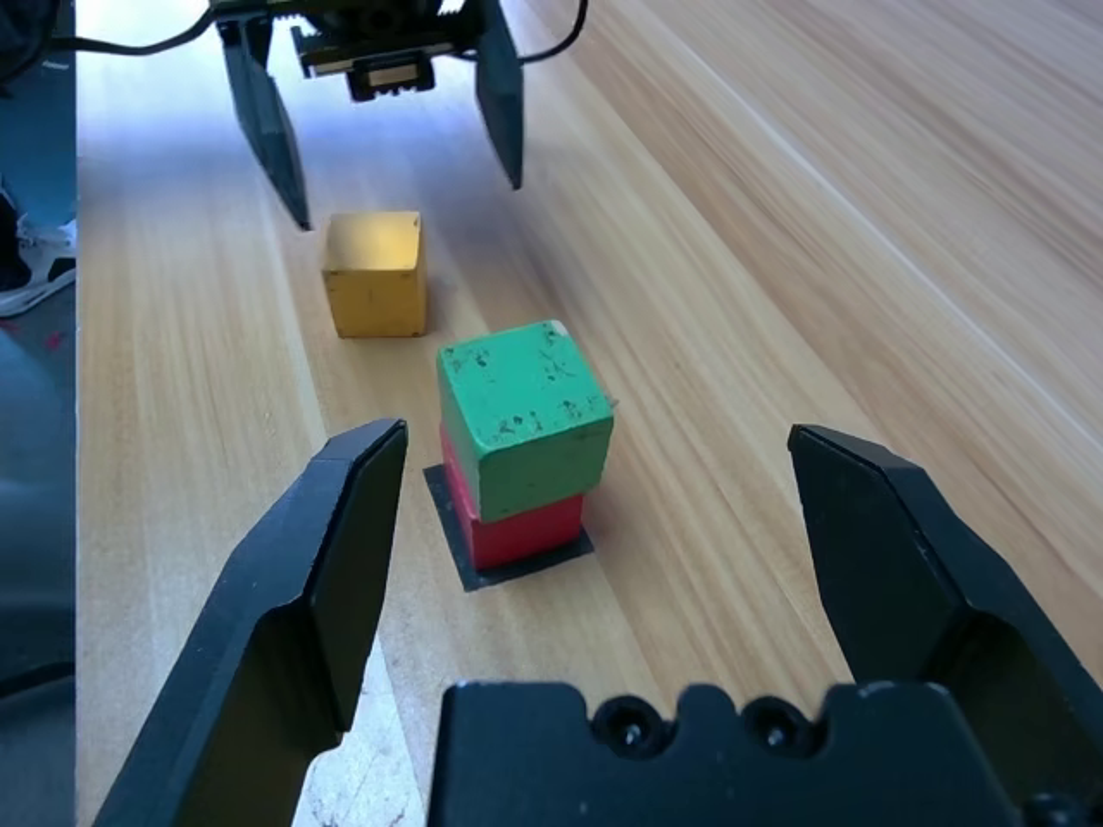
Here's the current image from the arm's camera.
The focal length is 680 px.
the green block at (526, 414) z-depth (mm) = 191
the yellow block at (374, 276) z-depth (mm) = 278
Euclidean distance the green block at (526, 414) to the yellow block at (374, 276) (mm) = 122
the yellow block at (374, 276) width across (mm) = 42
